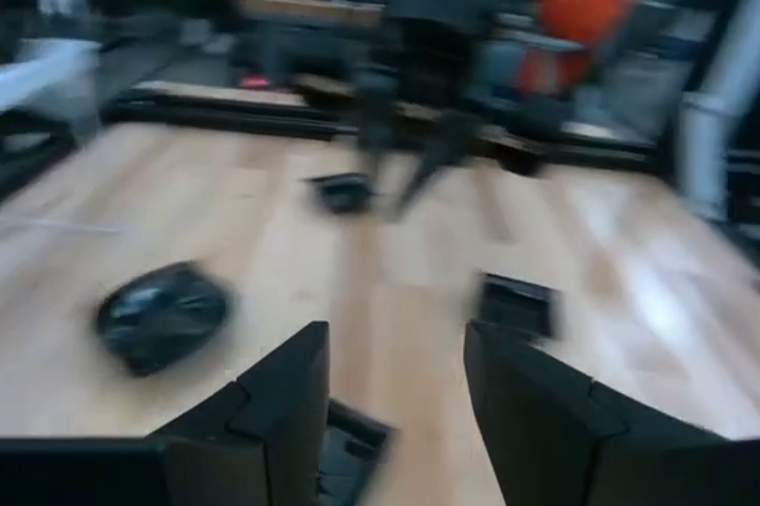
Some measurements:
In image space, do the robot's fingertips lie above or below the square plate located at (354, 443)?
above
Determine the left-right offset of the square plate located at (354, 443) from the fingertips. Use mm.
left by 12 millimeters
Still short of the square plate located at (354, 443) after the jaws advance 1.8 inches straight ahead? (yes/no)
yes
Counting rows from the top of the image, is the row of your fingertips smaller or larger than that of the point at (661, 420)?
smaller
